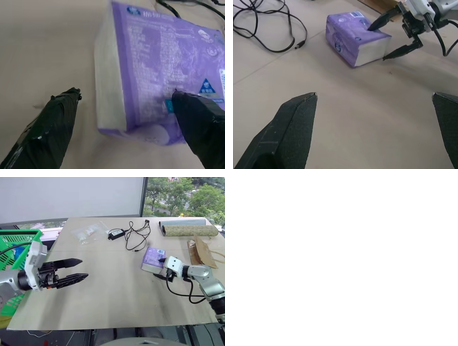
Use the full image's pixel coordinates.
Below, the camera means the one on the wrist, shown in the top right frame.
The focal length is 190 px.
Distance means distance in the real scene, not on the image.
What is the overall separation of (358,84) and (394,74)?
0.088 metres

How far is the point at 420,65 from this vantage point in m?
0.431

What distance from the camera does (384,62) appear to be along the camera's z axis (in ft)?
1.389

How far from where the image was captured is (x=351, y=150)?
0.262 m

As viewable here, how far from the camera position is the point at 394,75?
395 mm

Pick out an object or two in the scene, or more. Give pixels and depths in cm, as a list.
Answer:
- pack (353, 39): 35.8 cm

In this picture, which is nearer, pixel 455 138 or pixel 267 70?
pixel 455 138

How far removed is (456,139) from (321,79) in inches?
11.80

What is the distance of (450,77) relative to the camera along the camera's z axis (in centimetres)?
41.7

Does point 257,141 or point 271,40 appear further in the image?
point 271,40

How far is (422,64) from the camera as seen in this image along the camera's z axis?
1.432ft

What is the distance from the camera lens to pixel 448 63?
0.455 m

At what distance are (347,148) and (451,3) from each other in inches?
12.66

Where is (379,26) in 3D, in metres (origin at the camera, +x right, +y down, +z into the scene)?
(0.071, -0.122, 0.392)

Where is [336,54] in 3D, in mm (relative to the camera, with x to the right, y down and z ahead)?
(-20, -65, 416)

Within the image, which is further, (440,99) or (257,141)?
(440,99)

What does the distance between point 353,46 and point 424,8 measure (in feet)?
0.475

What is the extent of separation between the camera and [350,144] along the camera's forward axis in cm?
26.6
